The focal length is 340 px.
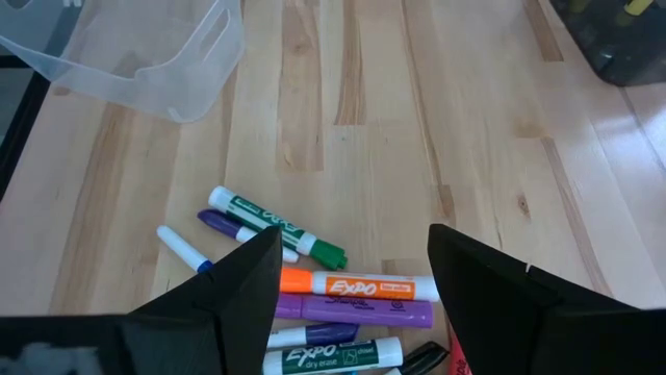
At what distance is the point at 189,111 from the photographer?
31.0 centimetres

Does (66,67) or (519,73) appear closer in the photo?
(66,67)

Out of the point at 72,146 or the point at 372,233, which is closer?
the point at 372,233

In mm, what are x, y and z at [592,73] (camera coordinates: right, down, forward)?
(278, -118, 355)

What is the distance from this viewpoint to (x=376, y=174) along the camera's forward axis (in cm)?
30.0

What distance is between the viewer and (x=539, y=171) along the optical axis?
304 millimetres

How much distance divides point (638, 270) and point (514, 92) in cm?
18.8

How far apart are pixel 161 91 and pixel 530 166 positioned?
0.33 meters

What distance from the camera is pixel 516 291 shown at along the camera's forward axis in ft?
0.21

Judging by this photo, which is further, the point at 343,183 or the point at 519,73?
the point at 519,73

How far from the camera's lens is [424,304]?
241 millimetres

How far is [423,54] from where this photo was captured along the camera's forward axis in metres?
0.36

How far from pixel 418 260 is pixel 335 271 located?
0.07 meters

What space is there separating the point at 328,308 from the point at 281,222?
0.07 m

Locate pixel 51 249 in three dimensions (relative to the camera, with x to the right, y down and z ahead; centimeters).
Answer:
(-22.2, 5.1, 26.7)

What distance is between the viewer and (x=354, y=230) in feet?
0.91

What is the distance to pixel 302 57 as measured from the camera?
358 millimetres
